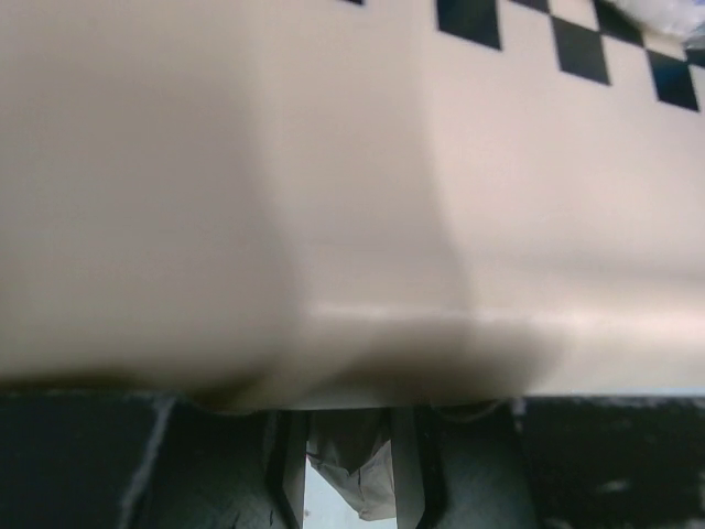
Of the pair the surface at 369,504 and the surface at 543,439, the one farther out is the surface at 369,504.
The straight-line distance between the surface at 387,333 and the surface at 307,254 is 0.012 m.
Between the surface at 338,429 and the surface at 202,203, the lens is nearest to the surface at 202,203.
The distance from the camera to the surface at 445,146 comes out to 0.050 m.
The z-distance from the camera to the surface at 387,333 is 0.044 m.
The real-world distance between the surface at 369,504 and the surface at 202,203 is approximately 0.104 m.
